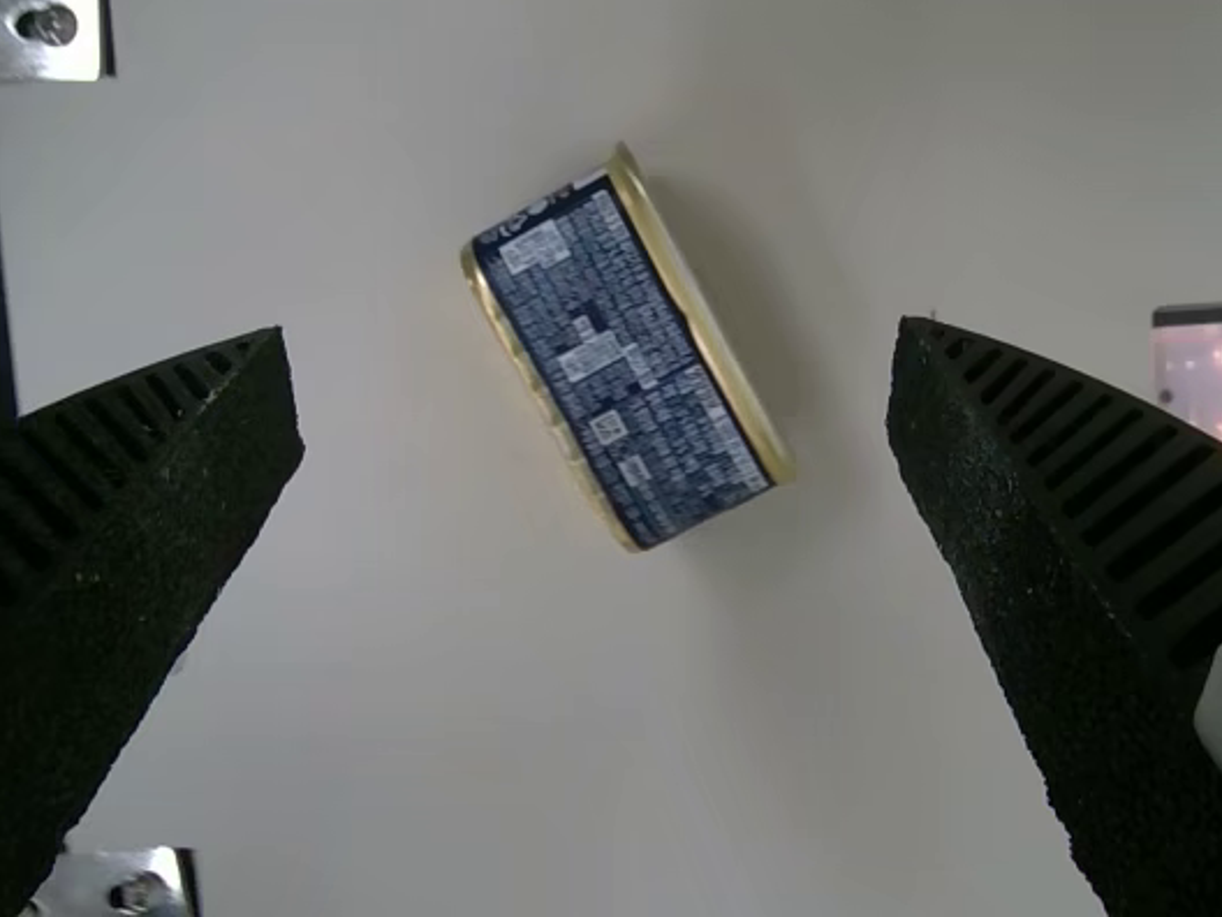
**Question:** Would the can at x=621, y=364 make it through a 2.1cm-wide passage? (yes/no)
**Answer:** no

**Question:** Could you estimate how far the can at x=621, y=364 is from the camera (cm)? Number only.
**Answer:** 22.6

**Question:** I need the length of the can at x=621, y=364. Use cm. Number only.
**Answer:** 9.1

